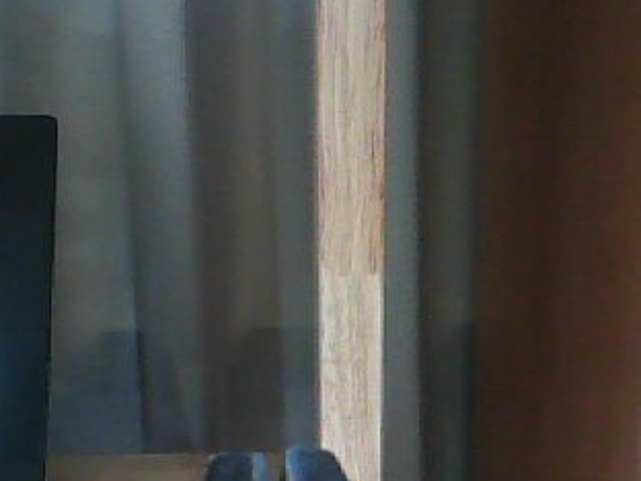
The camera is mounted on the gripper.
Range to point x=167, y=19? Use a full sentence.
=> Judging by eye, point x=167, y=19 is 695 mm from the camera.
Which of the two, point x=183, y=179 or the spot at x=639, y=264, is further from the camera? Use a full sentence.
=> Comparing how far point x=183, y=179 and the spot at x=639, y=264 are from the camera, the farther is point x=183, y=179.
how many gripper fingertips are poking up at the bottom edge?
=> two
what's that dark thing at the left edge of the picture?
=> a dark flat panel with a rounded corner
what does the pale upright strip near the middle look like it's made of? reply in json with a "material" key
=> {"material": "wood"}
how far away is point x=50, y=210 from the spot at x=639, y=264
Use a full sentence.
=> The actual distance between the spot at x=639, y=264 and point x=50, y=210 is close to 322 mm.
